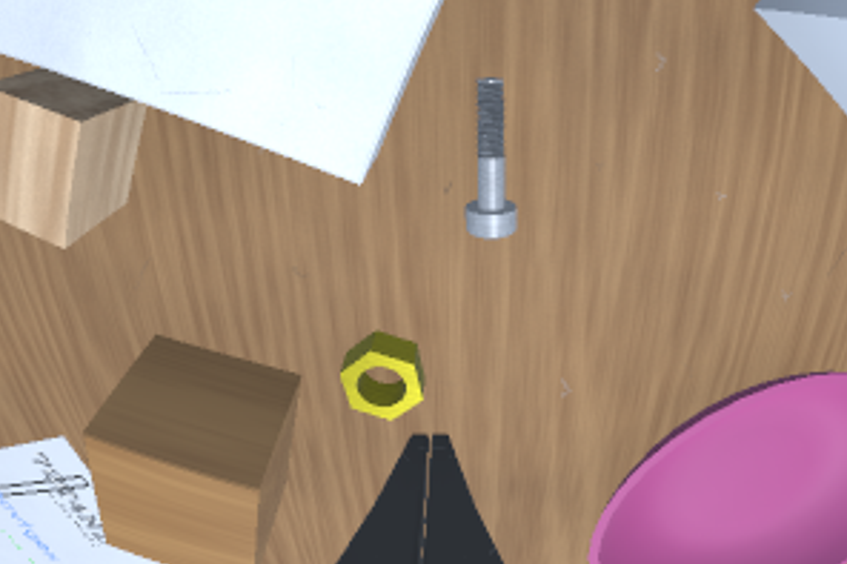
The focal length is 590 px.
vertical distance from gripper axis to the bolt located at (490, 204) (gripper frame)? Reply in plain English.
In the gripper frame, the vertical correction needed to align with the bolt located at (490, 204) is 5.5 cm up.
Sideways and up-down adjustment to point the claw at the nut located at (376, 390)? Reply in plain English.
The horizontal and vertical correction to target the nut located at (376, 390) is 1.5 cm to the left and 0.2 cm up.
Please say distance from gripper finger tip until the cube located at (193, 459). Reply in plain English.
The gap between the jaw tips and the cube located at (193, 459) is about 5.7 cm.
